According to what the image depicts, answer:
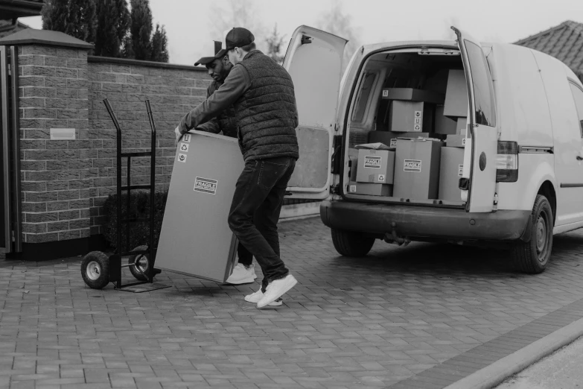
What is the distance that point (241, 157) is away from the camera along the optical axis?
6.45 metres

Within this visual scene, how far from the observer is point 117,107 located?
888 cm

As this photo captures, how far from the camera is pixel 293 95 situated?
642 centimetres

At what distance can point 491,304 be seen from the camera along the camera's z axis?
6.62 m

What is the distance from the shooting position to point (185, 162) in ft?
21.5

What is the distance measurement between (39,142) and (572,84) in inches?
219

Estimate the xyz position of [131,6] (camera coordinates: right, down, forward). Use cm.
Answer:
(-240, -281, 1244)

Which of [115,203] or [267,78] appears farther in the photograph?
[115,203]

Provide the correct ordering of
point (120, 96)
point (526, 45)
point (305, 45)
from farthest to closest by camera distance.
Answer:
point (526, 45)
point (120, 96)
point (305, 45)

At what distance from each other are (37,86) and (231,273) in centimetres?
278

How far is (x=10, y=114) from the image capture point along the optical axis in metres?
7.90

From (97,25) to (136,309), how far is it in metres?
6.42

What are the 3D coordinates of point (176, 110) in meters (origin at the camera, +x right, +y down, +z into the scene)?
(-1.34, -0.97, 9.62)

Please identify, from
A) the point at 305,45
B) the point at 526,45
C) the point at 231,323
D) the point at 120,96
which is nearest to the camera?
the point at 231,323

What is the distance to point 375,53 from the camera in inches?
311

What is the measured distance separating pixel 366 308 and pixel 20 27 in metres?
11.0

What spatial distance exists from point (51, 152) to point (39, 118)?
0.34 m

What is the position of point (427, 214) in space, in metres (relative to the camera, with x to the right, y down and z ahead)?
(1.20, 0.18, 7.32)

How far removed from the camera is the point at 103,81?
871 cm

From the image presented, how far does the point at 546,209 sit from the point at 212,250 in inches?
133

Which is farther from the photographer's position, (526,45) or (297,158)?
(526,45)

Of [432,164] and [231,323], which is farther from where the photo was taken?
[432,164]

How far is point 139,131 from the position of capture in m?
9.14
